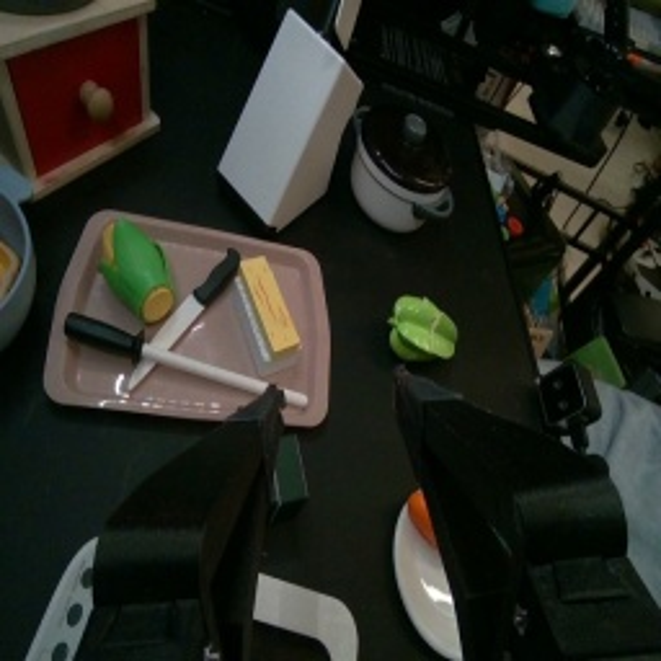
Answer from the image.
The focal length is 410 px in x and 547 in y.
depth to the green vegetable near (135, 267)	0.32 metres
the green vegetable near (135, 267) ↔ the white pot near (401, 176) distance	0.28 metres
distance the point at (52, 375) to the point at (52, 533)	0.08 metres
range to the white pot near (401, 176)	0.45 metres
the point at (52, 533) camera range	0.26 metres
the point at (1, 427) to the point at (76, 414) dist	0.05 metres
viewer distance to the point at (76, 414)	0.30 metres
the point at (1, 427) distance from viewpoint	0.28 metres
